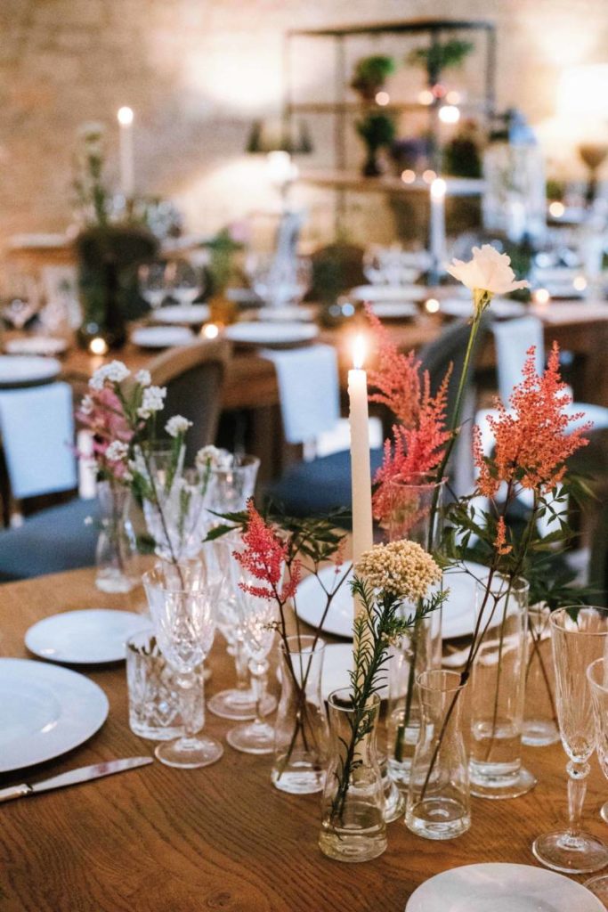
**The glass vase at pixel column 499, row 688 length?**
Roughly 0.19 m

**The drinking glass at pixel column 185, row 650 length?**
Roughly 0.18 m

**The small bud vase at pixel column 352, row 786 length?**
Roughly 0.14 m

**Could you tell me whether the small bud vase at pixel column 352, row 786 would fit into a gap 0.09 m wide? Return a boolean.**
True

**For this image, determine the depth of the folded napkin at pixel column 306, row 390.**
Roughly 3.39 m

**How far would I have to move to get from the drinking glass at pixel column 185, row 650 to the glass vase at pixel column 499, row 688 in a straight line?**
Roughly 0.28 m

